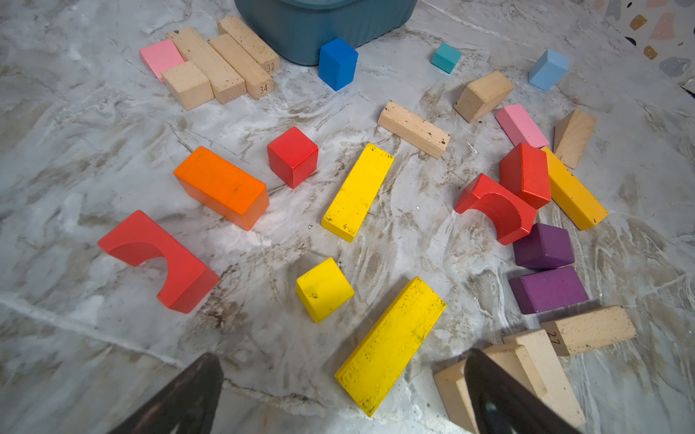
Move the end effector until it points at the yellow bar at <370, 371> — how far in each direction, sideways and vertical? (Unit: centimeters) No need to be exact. right 2 cm, then down 6 cm
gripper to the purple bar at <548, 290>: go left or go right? right
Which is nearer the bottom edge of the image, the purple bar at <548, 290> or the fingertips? the fingertips
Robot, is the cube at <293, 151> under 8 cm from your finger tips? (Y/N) N
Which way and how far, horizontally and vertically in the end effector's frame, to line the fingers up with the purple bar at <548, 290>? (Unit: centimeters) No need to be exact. right 17 cm, then down 5 cm
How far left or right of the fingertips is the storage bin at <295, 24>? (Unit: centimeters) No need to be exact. left 4 cm
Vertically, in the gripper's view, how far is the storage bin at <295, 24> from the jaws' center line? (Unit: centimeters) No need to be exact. up 14 cm
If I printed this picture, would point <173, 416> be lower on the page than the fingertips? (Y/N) Y
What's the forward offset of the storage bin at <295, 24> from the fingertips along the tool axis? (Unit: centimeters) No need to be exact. 22 cm
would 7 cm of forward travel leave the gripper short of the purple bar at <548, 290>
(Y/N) Y
